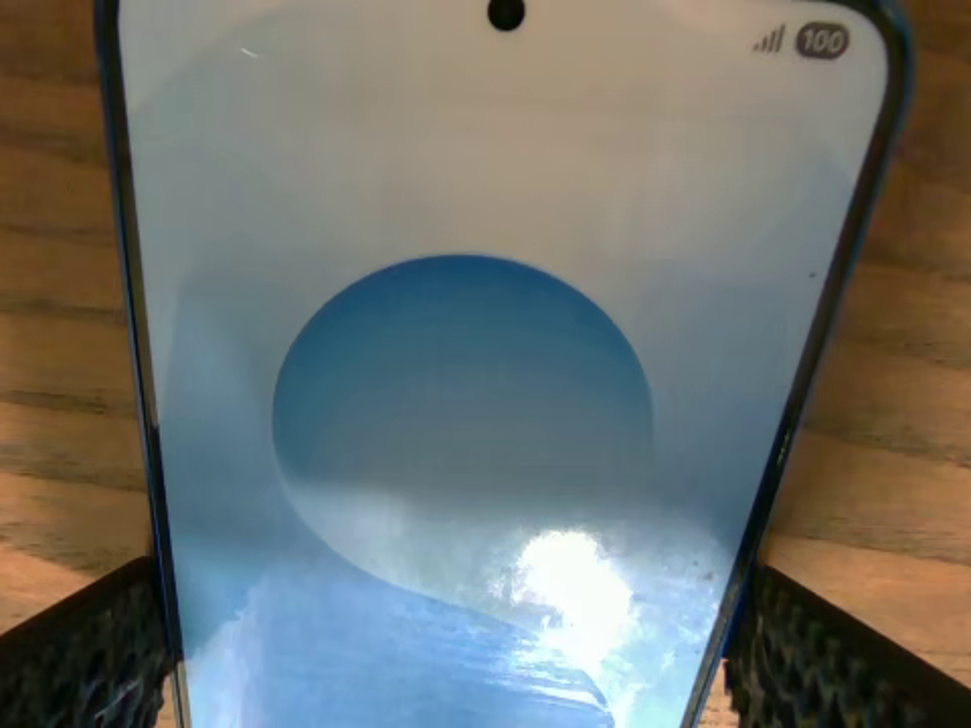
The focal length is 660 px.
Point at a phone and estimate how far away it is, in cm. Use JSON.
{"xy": [494, 211], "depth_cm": 6.7}
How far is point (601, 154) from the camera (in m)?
0.065
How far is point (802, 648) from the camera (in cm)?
7.5
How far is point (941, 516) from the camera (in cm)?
8.9
